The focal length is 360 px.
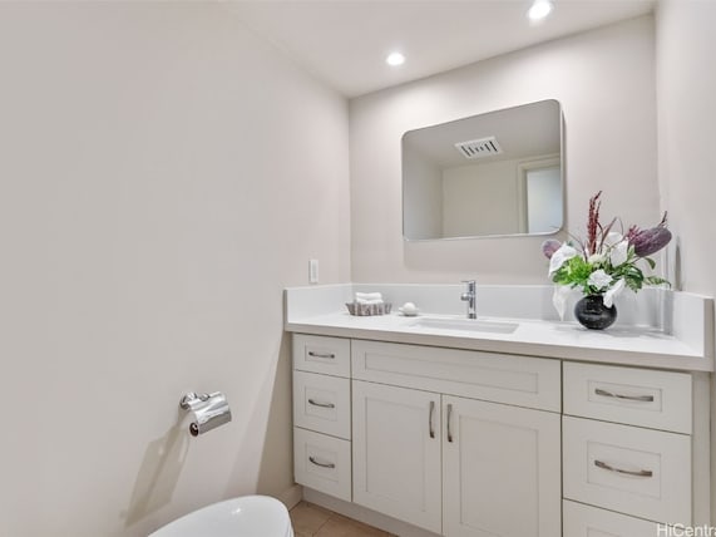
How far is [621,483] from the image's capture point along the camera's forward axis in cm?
107

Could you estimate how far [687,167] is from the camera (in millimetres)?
1160

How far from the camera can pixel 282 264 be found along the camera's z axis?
1.71 m

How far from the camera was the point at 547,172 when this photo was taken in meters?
1.72

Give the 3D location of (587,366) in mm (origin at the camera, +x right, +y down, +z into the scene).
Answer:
(716, 307, 1124)

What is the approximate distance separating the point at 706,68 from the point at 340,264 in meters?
1.65

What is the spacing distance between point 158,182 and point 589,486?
5.54 feet

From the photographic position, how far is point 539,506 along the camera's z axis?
119cm

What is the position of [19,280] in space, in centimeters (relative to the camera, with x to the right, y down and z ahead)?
(-84, 3, 89)

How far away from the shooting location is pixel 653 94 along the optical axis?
4.94 feet

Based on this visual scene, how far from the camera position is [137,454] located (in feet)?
3.72

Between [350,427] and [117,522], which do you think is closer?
[117,522]

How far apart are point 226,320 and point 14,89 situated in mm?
905

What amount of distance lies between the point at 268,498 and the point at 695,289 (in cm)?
154

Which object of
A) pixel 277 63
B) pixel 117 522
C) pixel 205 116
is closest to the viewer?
pixel 117 522

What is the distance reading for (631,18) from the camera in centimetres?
153

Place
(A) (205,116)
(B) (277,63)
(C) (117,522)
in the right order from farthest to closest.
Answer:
1. (B) (277,63)
2. (A) (205,116)
3. (C) (117,522)

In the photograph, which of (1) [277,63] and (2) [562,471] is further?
(1) [277,63]

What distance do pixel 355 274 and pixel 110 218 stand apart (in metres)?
1.36

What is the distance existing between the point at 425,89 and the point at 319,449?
1936mm

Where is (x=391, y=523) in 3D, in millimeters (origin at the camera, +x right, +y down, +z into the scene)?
(144, 1085, 1533)

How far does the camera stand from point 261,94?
1616mm

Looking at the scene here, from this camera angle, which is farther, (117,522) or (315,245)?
(315,245)
